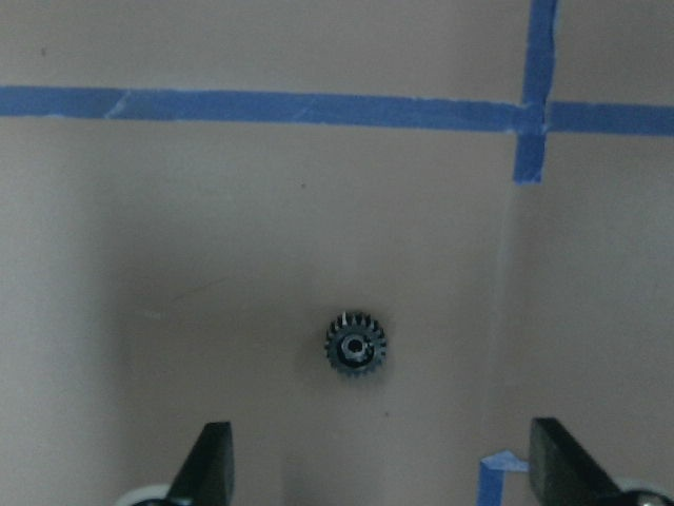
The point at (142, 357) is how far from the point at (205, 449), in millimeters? about 62 millimetres
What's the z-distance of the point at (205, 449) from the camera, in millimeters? about 127 millimetres
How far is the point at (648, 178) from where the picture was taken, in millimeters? about 167 millimetres
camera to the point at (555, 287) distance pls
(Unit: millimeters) about 173 millimetres
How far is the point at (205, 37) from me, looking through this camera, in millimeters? about 157 millimetres
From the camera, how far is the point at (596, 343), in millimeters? about 177 millimetres
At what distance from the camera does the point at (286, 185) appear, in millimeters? about 166 millimetres
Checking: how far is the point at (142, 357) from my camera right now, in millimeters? about 176 millimetres
